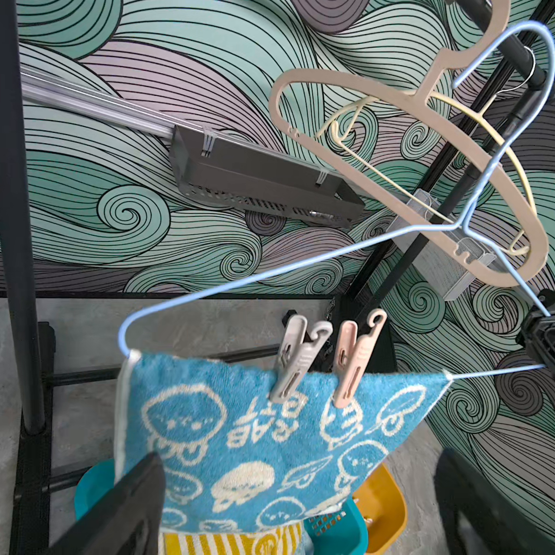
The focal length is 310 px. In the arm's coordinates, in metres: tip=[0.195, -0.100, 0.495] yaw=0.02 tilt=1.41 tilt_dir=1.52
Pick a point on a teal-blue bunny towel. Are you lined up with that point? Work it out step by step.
Teal-blue bunny towel: pixel (264, 465)
Spot straight below the gripper: below the picture
Error right in the picture ~ 0.042 m
Error up in the picture ~ 0.075 m
Picture right, in the arm's axes = (cos(yaw), sin(yaw)) = (cos(0.02), sin(0.02)) = (1.000, 0.020)
Picture up, in the arm's axes = (-sin(yaw), cos(yaw)) = (-0.020, 1.000)
Move = error right * picture right + error up * picture up = 0.042 * (1.000, 0.020) + 0.075 * (-0.020, 1.000) = (0.041, 0.076) m
Target = tip + move = (0.195, -0.100) + (0.041, 0.076) = (0.236, -0.024) m
Distance to move = sqrt(0.041**2 + 0.076**2) = 0.086 m
Lined up (within 0.02 m)? 0.086 >= 0.02, so no
